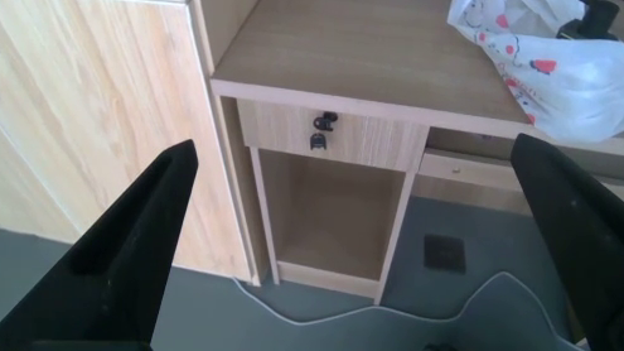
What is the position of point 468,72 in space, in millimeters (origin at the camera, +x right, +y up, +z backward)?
(222, 145, -586)

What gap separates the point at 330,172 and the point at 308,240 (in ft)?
0.70

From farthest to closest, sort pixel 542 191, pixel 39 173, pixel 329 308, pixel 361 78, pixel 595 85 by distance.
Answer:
1. pixel 329 308
2. pixel 39 173
3. pixel 361 78
4. pixel 595 85
5. pixel 542 191

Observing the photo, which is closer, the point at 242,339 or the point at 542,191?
the point at 542,191

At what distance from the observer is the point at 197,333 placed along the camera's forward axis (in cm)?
101.8

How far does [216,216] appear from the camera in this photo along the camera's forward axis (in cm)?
83.1

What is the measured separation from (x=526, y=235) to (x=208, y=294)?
884mm

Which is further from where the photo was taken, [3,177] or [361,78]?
[3,177]

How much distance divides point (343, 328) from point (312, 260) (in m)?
0.19

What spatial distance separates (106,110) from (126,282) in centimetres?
65.4

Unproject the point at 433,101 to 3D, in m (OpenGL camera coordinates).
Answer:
(0.160, 0.097, -0.547)

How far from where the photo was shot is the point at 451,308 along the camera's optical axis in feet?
3.42

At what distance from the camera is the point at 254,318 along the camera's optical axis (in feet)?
3.41

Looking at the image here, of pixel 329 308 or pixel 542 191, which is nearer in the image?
pixel 542 191

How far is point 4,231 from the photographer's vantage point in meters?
1.19

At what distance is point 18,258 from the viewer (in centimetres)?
114.9

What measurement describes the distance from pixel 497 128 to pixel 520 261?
28.73 inches

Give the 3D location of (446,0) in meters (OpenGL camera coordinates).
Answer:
(0.234, 0.302, -0.712)

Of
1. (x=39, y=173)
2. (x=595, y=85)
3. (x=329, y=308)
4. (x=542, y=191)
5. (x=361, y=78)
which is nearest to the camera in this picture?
(x=542, y=191)

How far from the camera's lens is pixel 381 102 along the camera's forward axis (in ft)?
1.78

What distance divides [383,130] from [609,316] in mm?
517

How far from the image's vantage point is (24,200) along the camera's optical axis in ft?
3.13

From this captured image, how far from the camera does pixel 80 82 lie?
0.62 m
